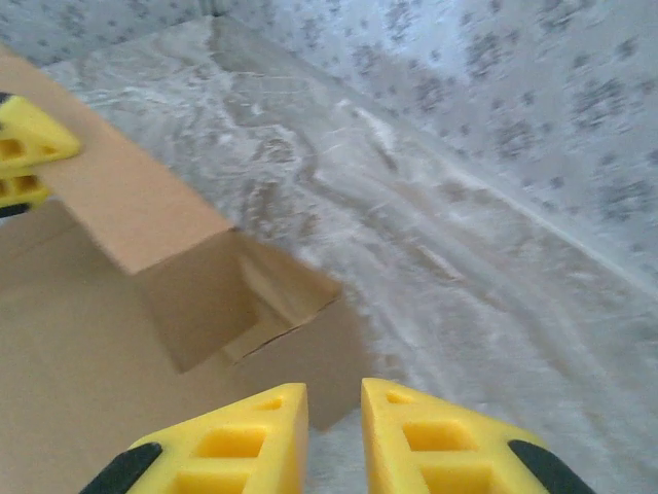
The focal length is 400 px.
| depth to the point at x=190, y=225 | 0.168m |
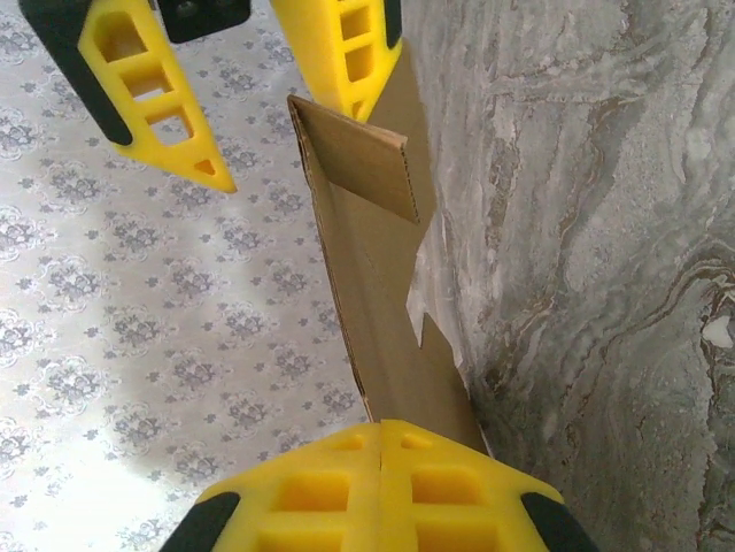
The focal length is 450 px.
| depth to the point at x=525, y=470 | 0.464m |
